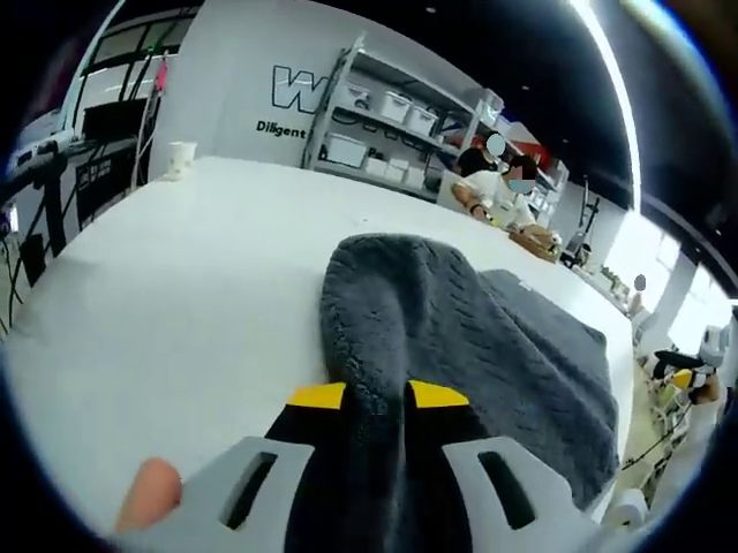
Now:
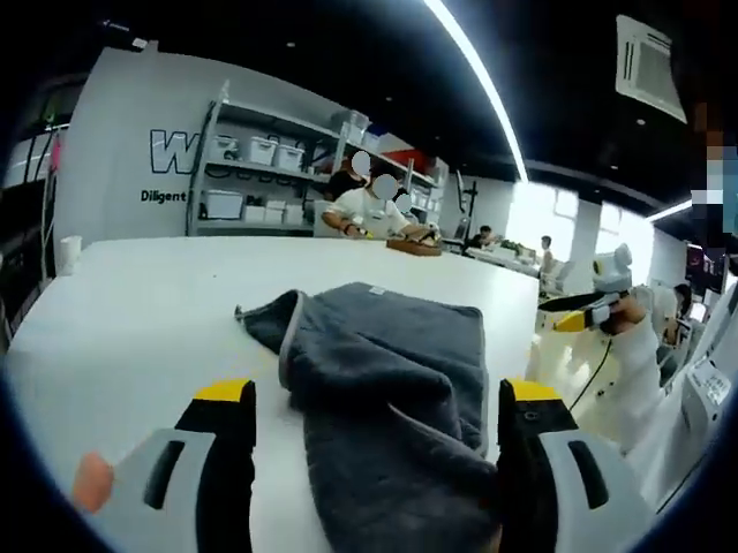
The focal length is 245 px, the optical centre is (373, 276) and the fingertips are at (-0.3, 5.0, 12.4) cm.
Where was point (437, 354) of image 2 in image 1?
[586, 372]
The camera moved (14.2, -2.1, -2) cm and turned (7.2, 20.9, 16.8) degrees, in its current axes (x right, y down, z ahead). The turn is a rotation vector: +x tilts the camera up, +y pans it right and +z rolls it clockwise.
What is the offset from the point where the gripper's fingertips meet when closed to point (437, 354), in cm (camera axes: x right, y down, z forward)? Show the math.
Match in image 1: (586, 372)
Lens distortion: too large to triangulate
Estimated depth: about 32.9 cm
Right of the camera: about 9.1 cm
Down from the camera: about 11.2 cm
Offset = (right, down, depth) - fingertips = (9.1, 11.2, 32.9) - (-0.3, 5.0, 12.4) = (9.4, 6.2, 20.5) cm
Between the fingers? no
